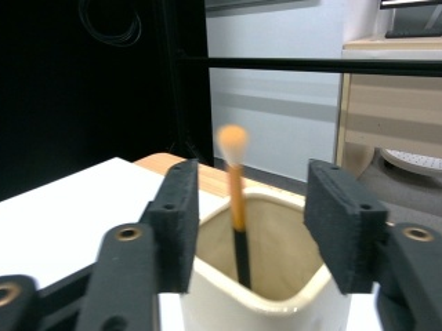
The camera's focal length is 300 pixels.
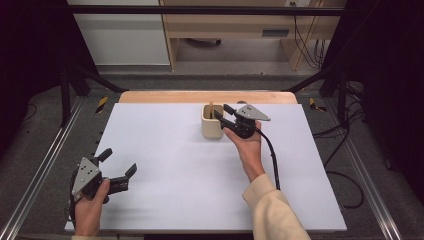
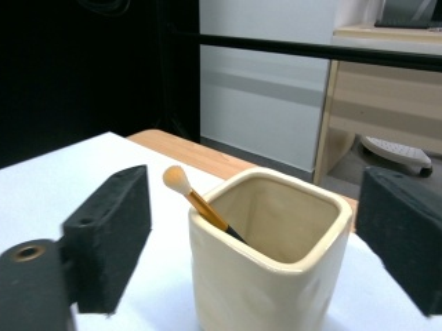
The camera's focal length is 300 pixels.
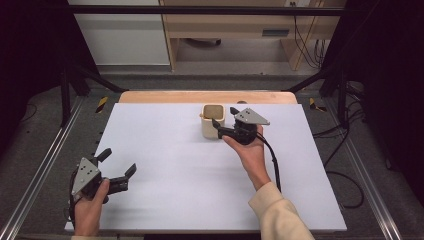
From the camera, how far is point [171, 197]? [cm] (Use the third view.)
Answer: about 38cm
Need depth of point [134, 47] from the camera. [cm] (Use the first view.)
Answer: about 142cm
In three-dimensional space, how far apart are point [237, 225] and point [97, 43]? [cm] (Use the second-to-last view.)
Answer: about 135cm
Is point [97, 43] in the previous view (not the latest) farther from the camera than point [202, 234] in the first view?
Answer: yep
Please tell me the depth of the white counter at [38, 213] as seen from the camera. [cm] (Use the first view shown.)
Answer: about 40cm
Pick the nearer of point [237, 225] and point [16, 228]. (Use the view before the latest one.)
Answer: point [237, 225]
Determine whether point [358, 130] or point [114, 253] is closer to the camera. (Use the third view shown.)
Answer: point [114, 253]
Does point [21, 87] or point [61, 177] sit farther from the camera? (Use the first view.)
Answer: point [61, 177]
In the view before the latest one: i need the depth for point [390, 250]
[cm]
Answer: about 8cm
